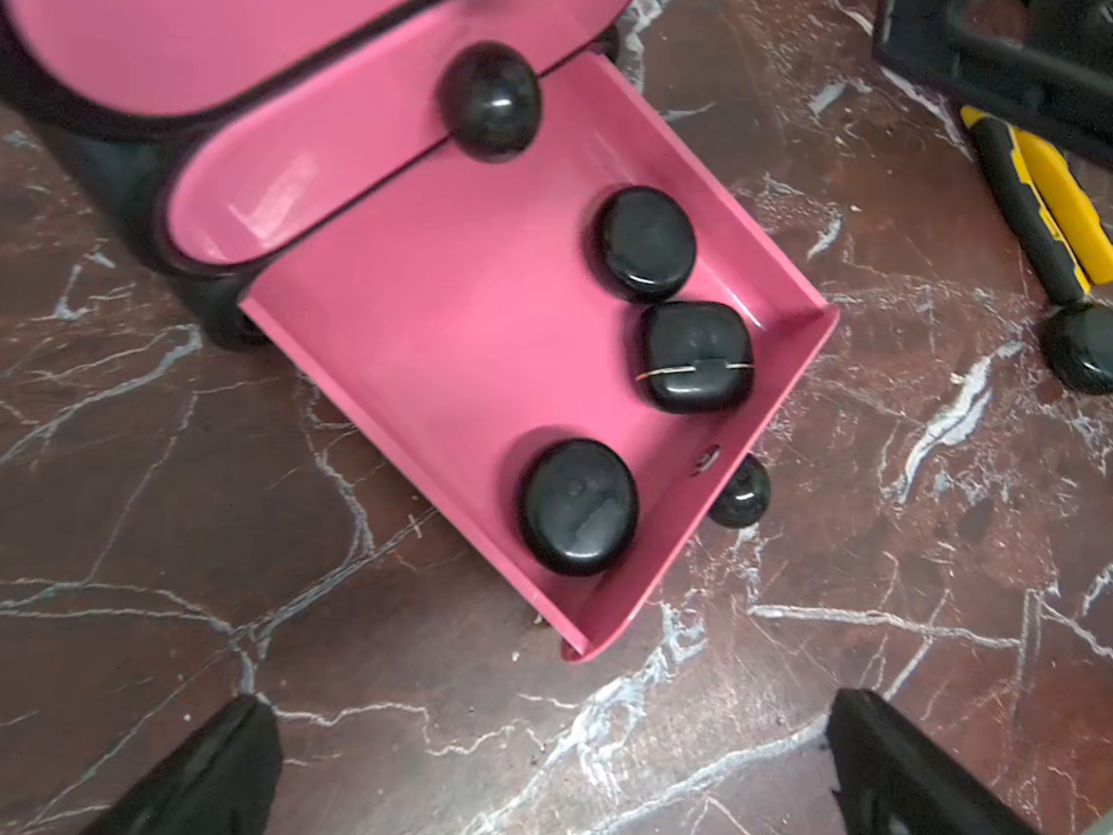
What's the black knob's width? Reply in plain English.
For the black knob, the width is 2.8 centimetres.
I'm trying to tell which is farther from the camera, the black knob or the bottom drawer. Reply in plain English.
From the camera's viewpoint, the farther of the black knob and the bottom drawer is the bottom drawer.
